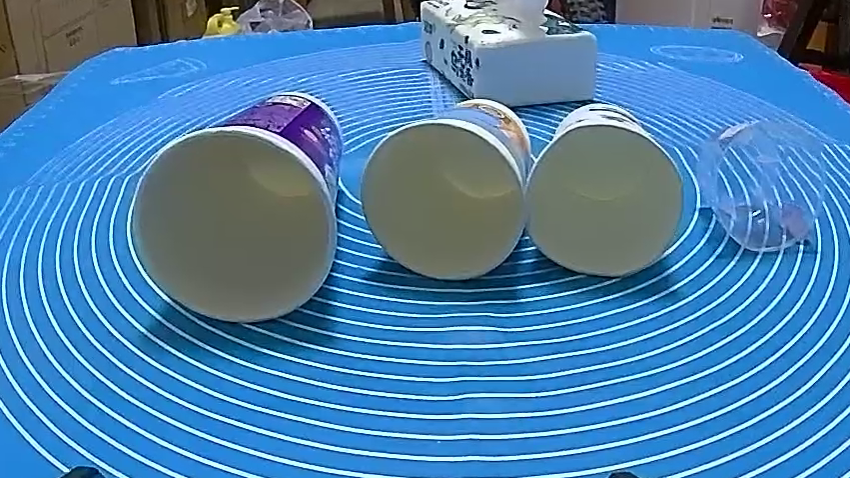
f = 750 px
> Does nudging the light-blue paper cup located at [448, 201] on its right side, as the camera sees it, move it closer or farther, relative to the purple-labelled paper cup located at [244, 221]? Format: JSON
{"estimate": "closer"}
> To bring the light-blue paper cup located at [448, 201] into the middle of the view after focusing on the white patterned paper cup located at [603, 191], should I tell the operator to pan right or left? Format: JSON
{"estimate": "left"}
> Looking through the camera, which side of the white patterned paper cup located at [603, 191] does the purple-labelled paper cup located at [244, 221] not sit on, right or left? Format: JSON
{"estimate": "right"}
